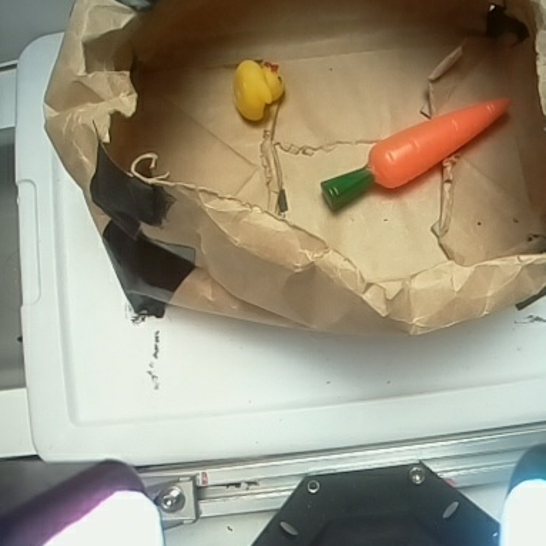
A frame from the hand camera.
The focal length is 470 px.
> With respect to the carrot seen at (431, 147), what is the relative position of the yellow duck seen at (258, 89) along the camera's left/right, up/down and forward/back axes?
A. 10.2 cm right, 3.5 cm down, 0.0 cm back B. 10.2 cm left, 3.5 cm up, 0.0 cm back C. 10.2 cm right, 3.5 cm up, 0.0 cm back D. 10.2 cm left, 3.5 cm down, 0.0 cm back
B
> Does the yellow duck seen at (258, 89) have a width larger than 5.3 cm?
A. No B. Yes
A
